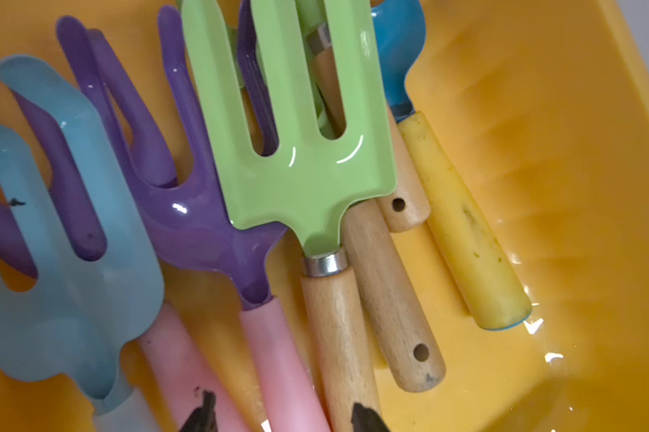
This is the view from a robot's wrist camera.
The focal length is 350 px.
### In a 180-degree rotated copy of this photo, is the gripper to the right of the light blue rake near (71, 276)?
No

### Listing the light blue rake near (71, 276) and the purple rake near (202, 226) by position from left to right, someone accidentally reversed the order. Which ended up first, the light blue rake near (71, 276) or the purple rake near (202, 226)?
The purple rake

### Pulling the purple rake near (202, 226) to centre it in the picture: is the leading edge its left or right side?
Right

